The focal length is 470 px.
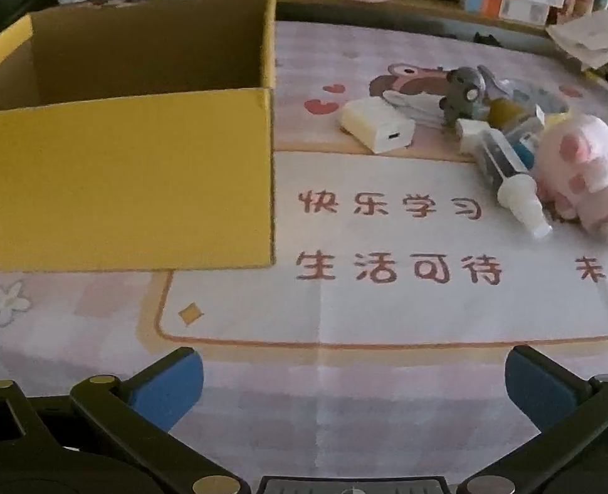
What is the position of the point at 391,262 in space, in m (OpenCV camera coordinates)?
(0.055, 0.010, 0.294)

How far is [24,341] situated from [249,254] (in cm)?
14.9

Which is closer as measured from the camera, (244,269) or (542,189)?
(244,269)

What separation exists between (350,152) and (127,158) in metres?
0.211

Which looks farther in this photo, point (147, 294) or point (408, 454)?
point (147, 294)

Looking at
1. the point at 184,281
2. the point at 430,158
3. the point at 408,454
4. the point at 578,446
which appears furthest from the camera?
the point at 430,158

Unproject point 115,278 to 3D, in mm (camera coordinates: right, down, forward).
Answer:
(-119, 20, 276)

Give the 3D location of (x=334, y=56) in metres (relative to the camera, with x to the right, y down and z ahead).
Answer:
(0.034, -0.237, 0.549)

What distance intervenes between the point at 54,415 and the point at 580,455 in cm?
10.2

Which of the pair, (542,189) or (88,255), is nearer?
(88,255)

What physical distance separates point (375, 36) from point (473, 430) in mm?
567

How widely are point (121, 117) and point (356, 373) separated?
173mm

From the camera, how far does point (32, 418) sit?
0.075 meters

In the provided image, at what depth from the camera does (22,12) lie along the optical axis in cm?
59.3

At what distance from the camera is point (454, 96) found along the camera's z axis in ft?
1.329

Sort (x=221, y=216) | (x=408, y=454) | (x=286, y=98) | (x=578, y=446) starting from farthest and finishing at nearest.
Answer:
(x=286, y=98), (x=221, y=216), (x=408, y=454), (x=578, y=446)

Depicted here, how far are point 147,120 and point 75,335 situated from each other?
130 mm

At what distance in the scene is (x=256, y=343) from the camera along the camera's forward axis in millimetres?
249

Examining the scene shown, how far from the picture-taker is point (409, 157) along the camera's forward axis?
0.386 metres

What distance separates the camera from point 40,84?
0.384m

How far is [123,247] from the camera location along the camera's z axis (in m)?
0.264

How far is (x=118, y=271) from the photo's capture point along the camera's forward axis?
28.0cm

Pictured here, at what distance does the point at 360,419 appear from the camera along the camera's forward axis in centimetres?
22.2
